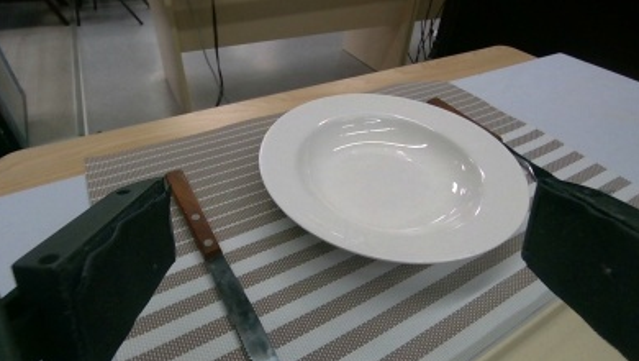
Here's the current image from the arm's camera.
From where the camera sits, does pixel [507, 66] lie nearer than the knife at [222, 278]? No.
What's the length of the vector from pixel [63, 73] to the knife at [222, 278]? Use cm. 232.3
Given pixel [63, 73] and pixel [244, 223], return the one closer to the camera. pixel [244, 223]
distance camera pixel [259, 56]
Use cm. 231.0
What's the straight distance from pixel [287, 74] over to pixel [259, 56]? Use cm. 32.0
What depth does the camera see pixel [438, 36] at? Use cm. 158.2
